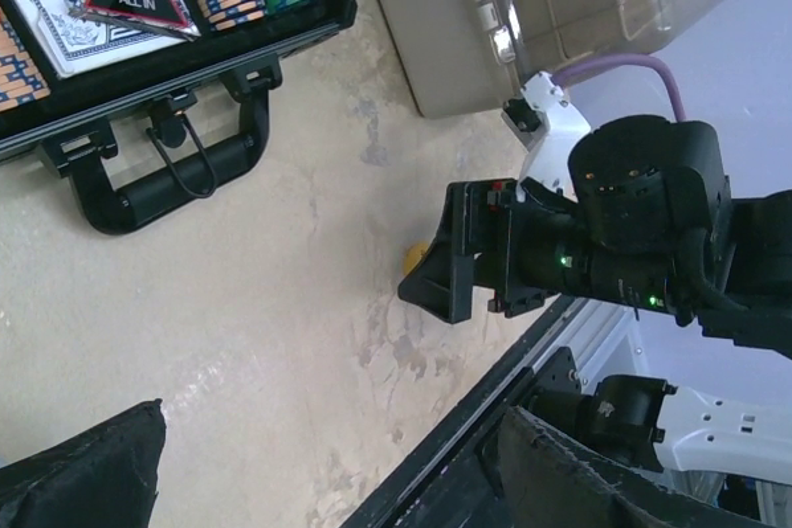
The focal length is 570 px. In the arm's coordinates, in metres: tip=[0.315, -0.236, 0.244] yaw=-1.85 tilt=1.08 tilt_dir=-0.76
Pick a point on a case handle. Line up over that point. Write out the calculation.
Case handle: pixel (121, 211)
Where the gripper would land: (79, 380)
Offset right in the image ≈ 0.013 m
Offset up in the image ≈ 0.094 m
Image right, in the arm's axes = (cos(yaw), sin(yaw)) = (cos(-1.85), sin(-1.85)) = (-0.276, -0.961)
Image up, in the arm's axes = (-sin(yaw), cos(yaw)) = (0.961, -0.276)
Move = offset right * image right + offset up * image up = 0.013 * (-0.276, -0.961) + 0.094 * (0.961, -0.276) = (0.087, -0.038) m
Target = tip + move = (0.315, -0.236) + (0.087, -0.038) = (0.402, -0.274) m
Length of the move = sqrt(0.087^2 + (-0.038)^2) = 0.095 m
Lined up before the move (within 0.02 m)? 0.095 >= 0.02, so no
